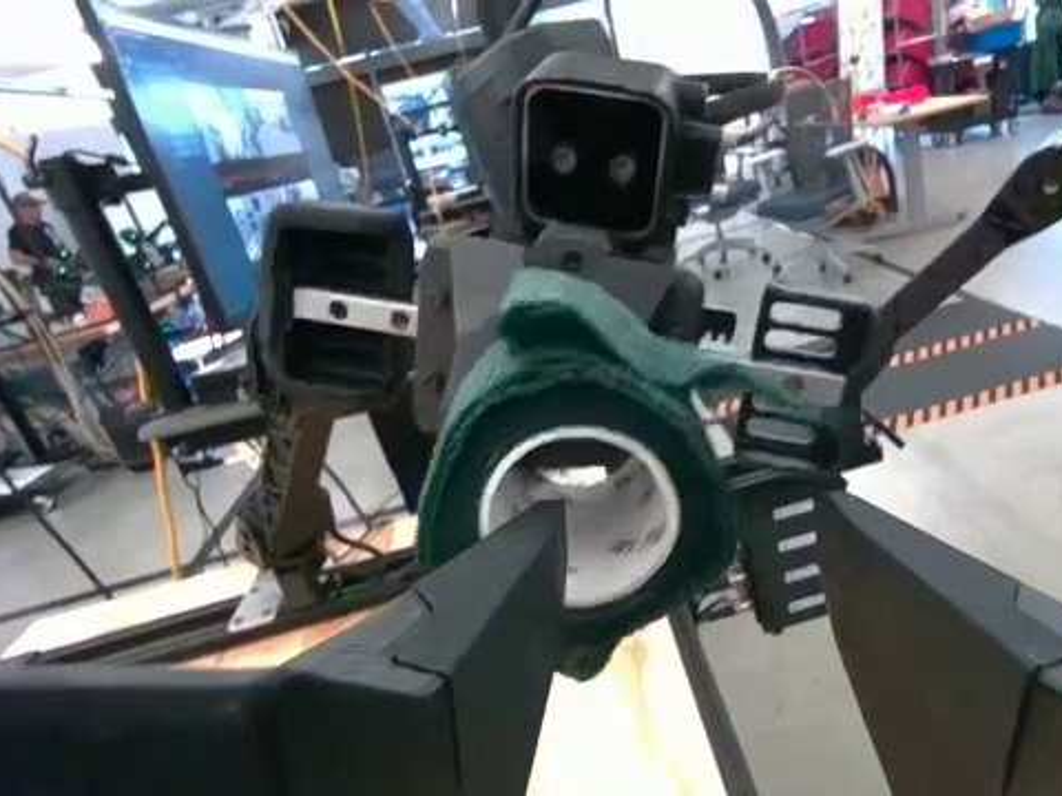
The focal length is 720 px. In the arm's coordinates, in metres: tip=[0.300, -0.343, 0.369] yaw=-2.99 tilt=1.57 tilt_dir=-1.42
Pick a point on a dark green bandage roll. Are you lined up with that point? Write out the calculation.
Dark green bandage roll: pixel (578, 379)
Going straight down, the gripper lands at: (702, 529)
Gap right in the picture ≈ -0.014 m
Gap up in the picture ≈ 0.004 m
Picture right, in the arm's axes = (cos(yaw), sin(yaw)) = (cos(-2.99), sin(-2.99)) = (-0.989, -0.151)
Picture up, in the arm's axes = (-sin(yaw), cos(yaw)) = (0.151, -0.989)
Move = gap right × picture right + gap up × picture up = -0.014 × (-0.989, -0.151) + 0.004 × (0.151, -0.989) = (0.014, -0.002) m
New position = tip + move = (0.300, -0.343) + (0.014, -0.002) = (0.314, -0.345) m
Distance to move = √(0.014² + (-0.002)²) = 0.014 m
Lined up (within 0.02 m)? 0.014 < 0.02, so yes
